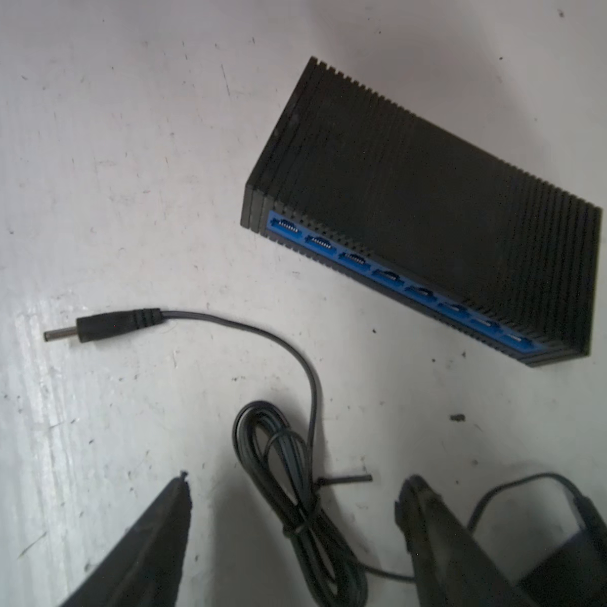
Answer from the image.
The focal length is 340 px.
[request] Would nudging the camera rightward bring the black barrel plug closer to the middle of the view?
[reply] no
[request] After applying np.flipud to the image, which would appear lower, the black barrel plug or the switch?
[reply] the switch
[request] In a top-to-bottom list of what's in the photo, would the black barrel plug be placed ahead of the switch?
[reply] no
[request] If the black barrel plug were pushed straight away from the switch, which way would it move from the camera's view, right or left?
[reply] left
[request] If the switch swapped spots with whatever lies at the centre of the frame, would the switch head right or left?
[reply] left
